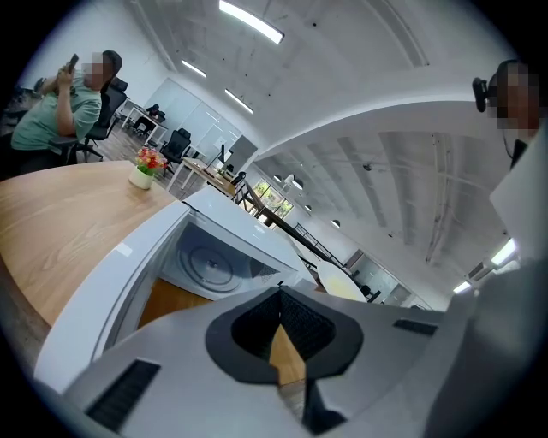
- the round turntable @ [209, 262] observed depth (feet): 1.4
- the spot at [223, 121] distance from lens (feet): 12.3
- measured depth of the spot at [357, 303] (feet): 0.2
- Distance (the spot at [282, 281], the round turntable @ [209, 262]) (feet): 0.9
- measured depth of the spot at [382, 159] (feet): 7.6
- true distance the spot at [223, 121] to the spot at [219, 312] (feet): 18.0
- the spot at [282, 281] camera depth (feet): 1.3
